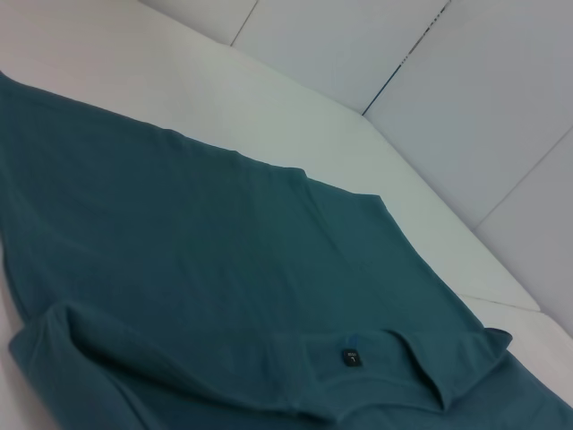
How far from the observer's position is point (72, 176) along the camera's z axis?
398mm

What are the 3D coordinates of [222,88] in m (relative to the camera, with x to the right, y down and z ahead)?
(-0.083, -0.187, 0.785)

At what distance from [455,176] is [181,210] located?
751 millimetres

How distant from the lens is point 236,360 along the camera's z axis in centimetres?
33.1

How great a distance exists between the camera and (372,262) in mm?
604

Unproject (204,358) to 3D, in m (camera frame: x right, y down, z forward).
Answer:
(-0.044, 0.081, 0.314)

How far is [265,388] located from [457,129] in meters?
0.879

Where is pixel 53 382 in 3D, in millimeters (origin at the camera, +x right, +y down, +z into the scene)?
(-106, 77, 257)

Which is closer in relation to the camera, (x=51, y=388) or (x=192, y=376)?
(x=51, y=388)

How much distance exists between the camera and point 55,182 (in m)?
0.381

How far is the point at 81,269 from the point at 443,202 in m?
0.859

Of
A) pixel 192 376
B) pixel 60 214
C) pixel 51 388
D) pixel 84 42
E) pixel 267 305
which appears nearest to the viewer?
pixel 51 388

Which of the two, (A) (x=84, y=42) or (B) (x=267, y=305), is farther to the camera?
(A) (x=84, y=42)

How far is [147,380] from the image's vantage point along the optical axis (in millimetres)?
284

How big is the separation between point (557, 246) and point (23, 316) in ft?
2.802

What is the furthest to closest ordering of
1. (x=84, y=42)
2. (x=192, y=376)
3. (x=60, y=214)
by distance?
(x=84, y=42) → (x=60, y=214) → (x=192, y=376)

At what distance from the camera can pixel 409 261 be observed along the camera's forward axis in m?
0.677

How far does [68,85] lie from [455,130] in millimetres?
788

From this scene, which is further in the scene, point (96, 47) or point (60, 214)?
point (96, 47)

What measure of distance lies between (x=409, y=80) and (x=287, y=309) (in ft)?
2.870

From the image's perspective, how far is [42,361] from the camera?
0.262 m

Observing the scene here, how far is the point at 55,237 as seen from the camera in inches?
13.22

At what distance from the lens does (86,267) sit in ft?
1.075
